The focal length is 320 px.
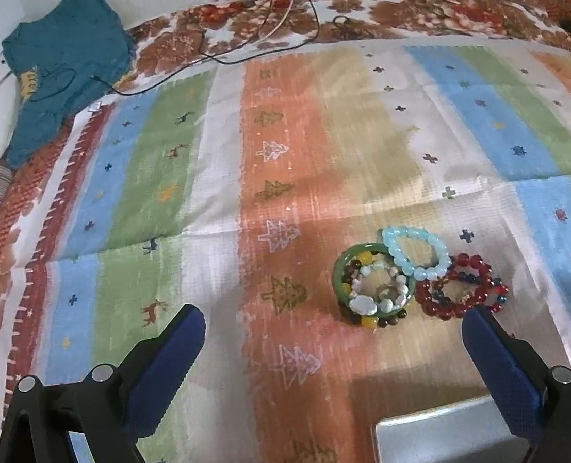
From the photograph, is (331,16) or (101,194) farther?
(331,16)

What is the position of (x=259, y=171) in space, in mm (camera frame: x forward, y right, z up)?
(385, -33, 74)

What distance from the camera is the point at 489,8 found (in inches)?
22.46

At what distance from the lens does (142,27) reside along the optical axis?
0.732 metres

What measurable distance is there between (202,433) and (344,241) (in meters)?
0.227

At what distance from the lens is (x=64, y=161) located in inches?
19.67

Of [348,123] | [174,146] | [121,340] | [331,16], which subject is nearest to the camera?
[121,340]

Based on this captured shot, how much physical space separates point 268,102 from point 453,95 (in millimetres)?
294

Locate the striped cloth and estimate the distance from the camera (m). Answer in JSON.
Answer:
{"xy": [277, 138], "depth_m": 0.413}

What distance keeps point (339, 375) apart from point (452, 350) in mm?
101

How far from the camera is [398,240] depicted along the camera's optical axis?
11.90 inches

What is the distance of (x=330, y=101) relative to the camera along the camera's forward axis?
443 mm

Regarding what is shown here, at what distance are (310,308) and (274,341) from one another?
0.044 m

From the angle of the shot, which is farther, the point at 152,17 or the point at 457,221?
the point at 152,17

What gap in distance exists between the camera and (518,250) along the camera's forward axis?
26.3cm

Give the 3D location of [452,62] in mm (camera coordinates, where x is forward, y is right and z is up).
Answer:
(479, 306, 324)

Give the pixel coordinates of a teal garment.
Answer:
[60,55]

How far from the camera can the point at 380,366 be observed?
0.240 meters

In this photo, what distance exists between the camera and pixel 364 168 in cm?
36.0
